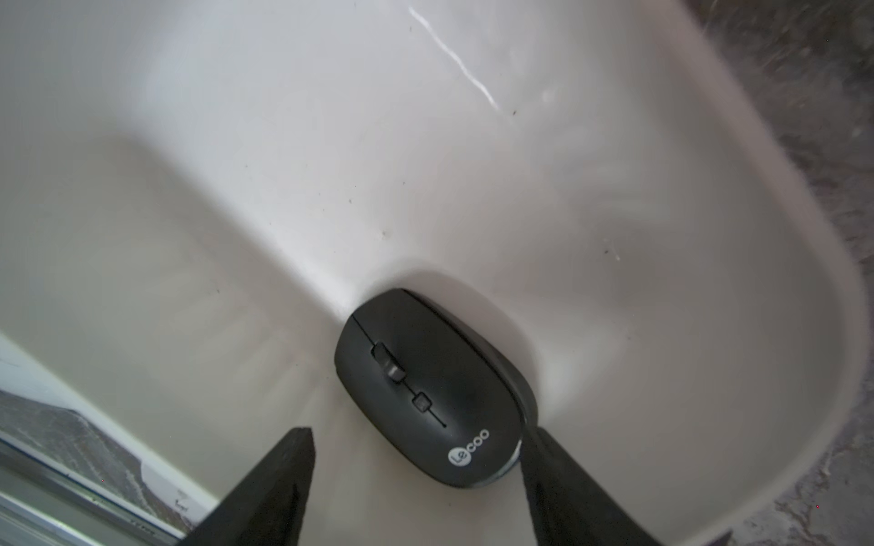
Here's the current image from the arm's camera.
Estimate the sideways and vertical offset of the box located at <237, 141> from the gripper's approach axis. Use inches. left 3.1in, up 2.9in
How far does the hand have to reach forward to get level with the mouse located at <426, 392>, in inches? about 1.2in
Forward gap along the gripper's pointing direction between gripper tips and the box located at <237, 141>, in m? about 0.077m
